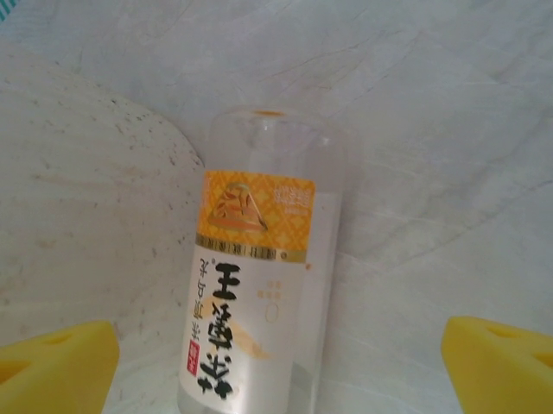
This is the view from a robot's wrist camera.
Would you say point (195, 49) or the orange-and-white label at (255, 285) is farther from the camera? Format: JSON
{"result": "point (195, 49)"}
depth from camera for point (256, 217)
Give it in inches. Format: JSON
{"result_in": 4.5}
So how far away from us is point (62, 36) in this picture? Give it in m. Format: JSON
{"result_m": 0.293}
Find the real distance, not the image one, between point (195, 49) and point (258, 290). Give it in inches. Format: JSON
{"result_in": 6.5}
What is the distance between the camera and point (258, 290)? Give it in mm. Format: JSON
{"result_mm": 115}
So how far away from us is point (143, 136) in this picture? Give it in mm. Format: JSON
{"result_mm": 167}
